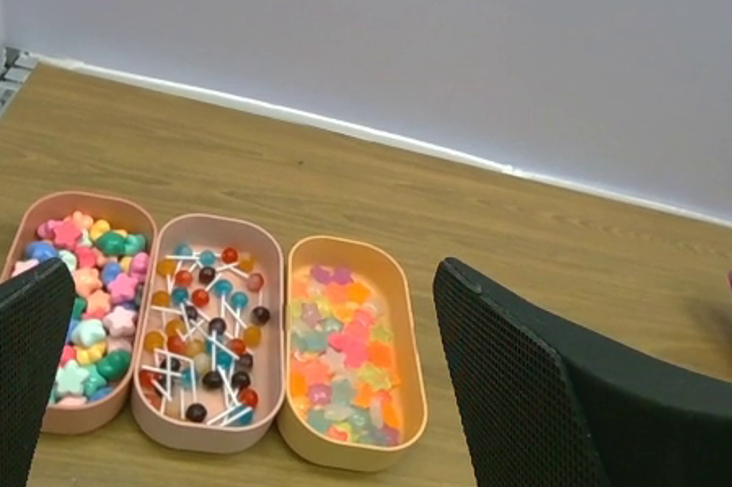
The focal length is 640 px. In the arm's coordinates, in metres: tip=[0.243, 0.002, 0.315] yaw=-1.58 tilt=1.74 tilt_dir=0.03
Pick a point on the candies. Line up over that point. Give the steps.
Candies: pixel (214, 324)
Where the gripper would land: below the picture
Gap right in the picture ≈ 0.025 m
Gap up in the picture ≈ 0.205 m
Picture right, in the arm's axes = (cos(yaw), sin(yaw)) = (cos(-1.58), sin(-1.58)) = (-0.009, -1.000)
Picture up, in the arm's axes = (-sin(yaw), cos(yaw)) = (1.000, -0.009)
Move = gap right * picture right + gap up * picture up = 0.025 * (-0.009, -1.000) + 0.205 * (1.000, -0.009) = (0.205, -0.027) m
Target = tip + move = (0.243, 0.002) + (0.205, -0.027) = (0.448, -0.025) m
Distance to move = sqrt(0.205^2 + (-0.027)^2) = 0.207 m
Already lined up (within 0.02 m)? 0.207 >= 0.02, so no
